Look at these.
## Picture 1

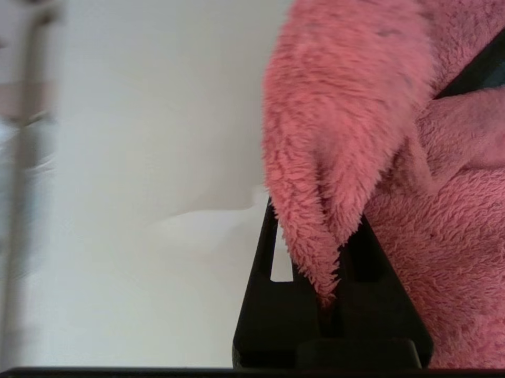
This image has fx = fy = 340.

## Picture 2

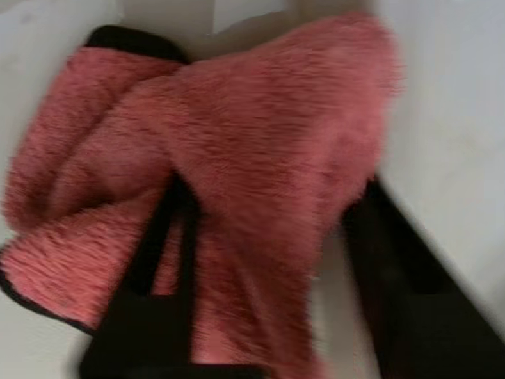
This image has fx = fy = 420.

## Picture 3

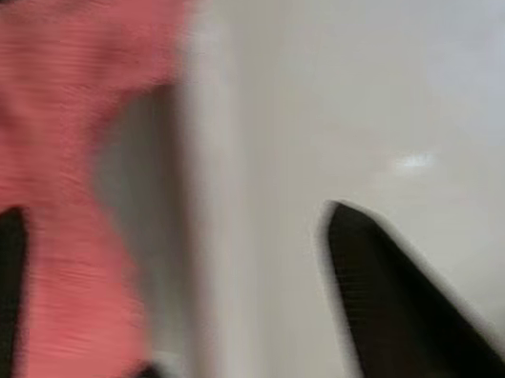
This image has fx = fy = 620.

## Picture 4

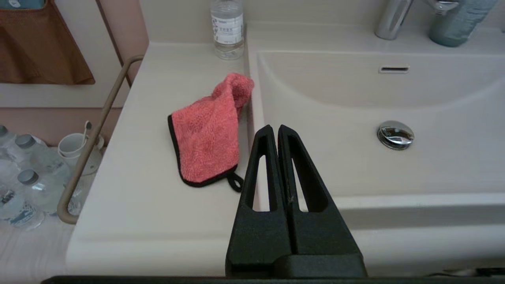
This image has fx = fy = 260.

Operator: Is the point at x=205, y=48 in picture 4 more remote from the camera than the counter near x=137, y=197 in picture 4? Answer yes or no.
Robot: Yes.
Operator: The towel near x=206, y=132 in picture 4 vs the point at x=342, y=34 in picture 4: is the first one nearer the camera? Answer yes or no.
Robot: Yes.
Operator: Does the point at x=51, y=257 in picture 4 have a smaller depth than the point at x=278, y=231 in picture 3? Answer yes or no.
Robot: No.
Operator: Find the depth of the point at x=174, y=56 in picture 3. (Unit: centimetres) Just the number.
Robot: 19.6
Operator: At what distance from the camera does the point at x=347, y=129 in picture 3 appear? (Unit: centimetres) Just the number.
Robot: 29.2
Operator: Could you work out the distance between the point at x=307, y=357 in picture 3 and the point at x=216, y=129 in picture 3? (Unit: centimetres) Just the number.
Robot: 12.8
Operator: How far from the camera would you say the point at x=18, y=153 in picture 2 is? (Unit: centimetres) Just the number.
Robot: 16.0
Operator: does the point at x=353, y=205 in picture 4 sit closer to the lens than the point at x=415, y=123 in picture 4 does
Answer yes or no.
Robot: Yes.
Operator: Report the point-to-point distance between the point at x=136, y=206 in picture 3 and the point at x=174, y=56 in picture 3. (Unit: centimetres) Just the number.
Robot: 8.5
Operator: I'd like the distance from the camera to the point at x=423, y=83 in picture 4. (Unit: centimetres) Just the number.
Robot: 54.5
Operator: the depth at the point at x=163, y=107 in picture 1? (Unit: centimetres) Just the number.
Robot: 24.0
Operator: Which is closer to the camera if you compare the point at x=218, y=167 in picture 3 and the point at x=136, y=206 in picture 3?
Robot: point at x=218, y=167 in picture 3
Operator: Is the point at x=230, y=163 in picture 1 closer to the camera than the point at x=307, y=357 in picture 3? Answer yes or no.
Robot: Yes.
